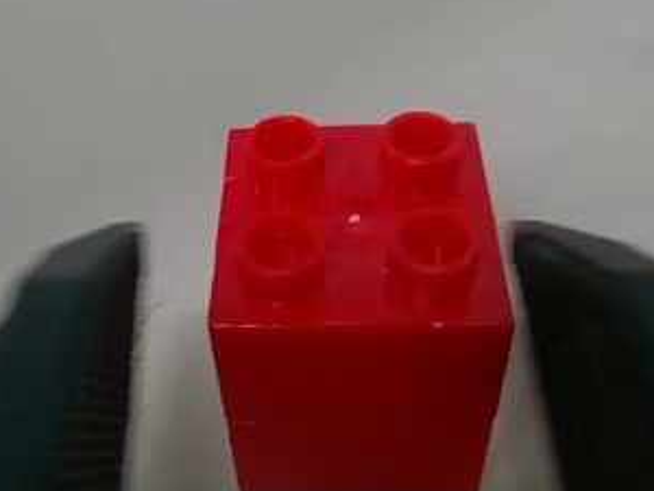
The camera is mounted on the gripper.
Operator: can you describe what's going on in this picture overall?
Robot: a shiny red toy building brick with four round hollow studs on top sits on a plain pale grey surface. two dark, blurry gripper fingers come in from the left and right edges, one on each side of the brick. nothing else is clearly visible around it.
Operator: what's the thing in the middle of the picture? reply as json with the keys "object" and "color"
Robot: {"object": "toy building brick", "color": "red"}
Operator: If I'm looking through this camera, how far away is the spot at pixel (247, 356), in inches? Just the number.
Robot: 3.6
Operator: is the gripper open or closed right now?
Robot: it's open, with its fingers spread apart.
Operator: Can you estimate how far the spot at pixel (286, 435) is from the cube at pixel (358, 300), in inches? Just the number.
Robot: 0.9
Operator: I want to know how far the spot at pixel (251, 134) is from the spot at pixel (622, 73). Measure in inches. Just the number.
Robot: 3.9
